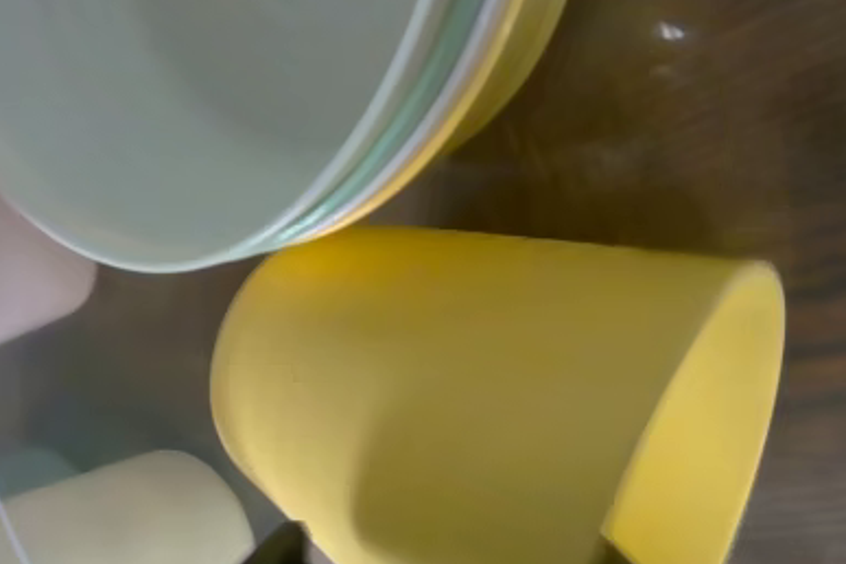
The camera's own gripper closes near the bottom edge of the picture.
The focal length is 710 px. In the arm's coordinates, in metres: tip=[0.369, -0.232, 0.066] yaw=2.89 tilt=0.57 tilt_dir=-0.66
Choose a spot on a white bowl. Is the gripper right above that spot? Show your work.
White bowl: pixel (169, 53)
Going straight down, the gripper lands at: (601, 396)
Error right in the picture ~ -0.084 m
Error up in the picture ~ 0.070 m
Picture right, in the arm's axes = (cos(yaw), sin(yaw)) = (cos(2.89), sin(2.89)) = (-0.969, 0.249)
Picture up, in the arm's axes = (-sin(yaw), cos(yaw)) = (-0.249, -0.969)
Move = error right * picture right + error up * picture up = -0.084 * (-0.969, 0.249) + 0.070 * (-0.249, -0.969) = (0.064, -0.089) m
Goal = tip + move = (0.369, -0.232) + (0.064, -0.089) = (0.433, -0.321) m
Distance to move = sqrt(0.064**2 + (-0.089)**2) = 0.110 m
Lined up (within 0.02 m)? 0.110 >= 0.02, so no
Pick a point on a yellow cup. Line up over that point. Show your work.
Yellow cup: pixel (495, 394)
Going straight down, the gripper lands at: (601, 396)
Error right in the picture ~ 0.007 m (as if seen from straight overhead; perspective puts the point's pixel left of the landing spot)
Error up in the picture ~ 0.025 m
Picture right, in the arm's axes = (cos(yaw), sin(yaw)) = (cos(2.89), sin(2.89)) = (-0.969, 0.249)
Picture up, in the arm's axes = (-sin(yaw), cos(yaw)) = (-0.249, -0.969)
Move = error right * picture right + error up * picture up = 0.007 * (-0.969, 0.249) + 0.025 * (-0.249, -0.969) = (-0.013, -0.022) m
Goal = tip + move = (0.369, -0.232) + (-0.013, -0.022) = (0.356, -0.254) m
Distance to move = sqrt((-0.013)**2 + (-0.022)**2) = 0.026 m
Lined up before the move (within 0.02 m)? 0.026 >= 0.02, so no
